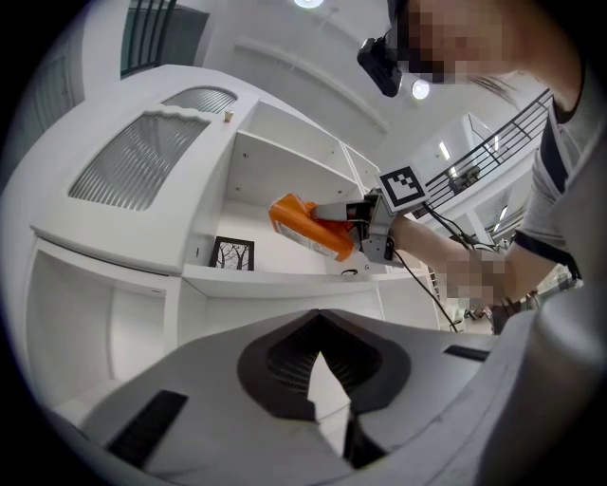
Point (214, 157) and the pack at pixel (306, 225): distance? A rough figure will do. 184 millimeters
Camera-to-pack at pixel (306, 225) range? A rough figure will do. 234 millimeters
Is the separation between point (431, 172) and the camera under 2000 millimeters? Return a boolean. False
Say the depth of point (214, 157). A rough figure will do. 178 millimeters
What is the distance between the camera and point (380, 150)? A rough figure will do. 2588 millimeters
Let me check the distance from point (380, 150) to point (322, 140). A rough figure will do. 2995 millimeters
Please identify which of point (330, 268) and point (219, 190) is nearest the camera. Point (219, 190)
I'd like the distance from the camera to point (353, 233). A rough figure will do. 242 millimeters
